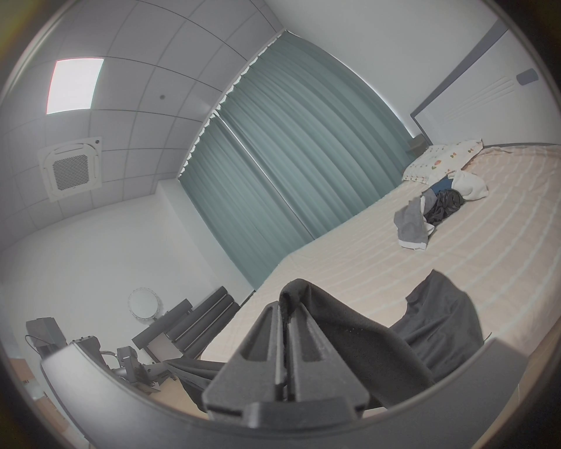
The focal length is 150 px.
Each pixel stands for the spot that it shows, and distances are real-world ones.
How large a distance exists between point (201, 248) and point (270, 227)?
4.404ft

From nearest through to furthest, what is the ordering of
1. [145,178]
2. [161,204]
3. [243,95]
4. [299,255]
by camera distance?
[299,255], [243,95], [145,178], [161,204]

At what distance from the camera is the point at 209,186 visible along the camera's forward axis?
8.263ft

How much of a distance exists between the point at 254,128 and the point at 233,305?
279.8 cm

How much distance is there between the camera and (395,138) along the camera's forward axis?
1.274 m

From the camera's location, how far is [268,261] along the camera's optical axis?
98.00 inches

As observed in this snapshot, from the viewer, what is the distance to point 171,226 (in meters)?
2.584

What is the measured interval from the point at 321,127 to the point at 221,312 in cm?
299.6

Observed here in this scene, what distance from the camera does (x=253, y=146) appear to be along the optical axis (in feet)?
6.465

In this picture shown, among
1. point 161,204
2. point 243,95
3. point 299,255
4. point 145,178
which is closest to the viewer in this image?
point 299,255

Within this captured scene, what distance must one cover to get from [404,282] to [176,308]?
2.519 m

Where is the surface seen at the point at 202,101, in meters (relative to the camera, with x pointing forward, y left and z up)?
(1.722, 1.156, 1.843)

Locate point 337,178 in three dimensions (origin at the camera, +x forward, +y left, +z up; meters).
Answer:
(1.685, -0.676, 0.543)

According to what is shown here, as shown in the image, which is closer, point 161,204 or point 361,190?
point 361,190

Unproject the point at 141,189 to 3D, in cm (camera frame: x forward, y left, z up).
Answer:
(228.1, 270.8, 67.8)

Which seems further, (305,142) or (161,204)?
(161,204)

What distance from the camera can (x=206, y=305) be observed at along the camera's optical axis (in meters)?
2.057

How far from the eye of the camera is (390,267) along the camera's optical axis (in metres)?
0.472

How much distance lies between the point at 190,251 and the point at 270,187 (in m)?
1.898

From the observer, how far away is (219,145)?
2.182m

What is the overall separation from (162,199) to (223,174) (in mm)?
1500

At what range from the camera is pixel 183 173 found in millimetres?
2743

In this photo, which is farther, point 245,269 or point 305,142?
point 245,269
